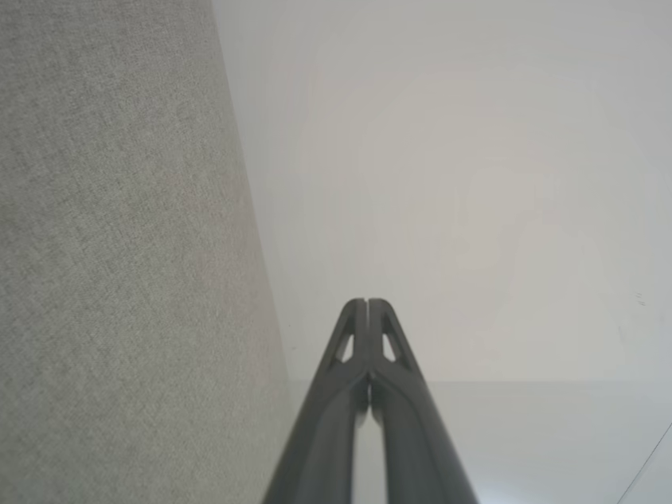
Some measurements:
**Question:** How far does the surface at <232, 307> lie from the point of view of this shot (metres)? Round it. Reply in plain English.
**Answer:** About 0.32 m from the camera.

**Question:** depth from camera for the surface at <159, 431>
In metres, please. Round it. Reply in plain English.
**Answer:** Somewhere near 0.23 m.

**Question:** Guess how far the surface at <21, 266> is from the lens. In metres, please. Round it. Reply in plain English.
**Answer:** Its depth is about 0.15 m.

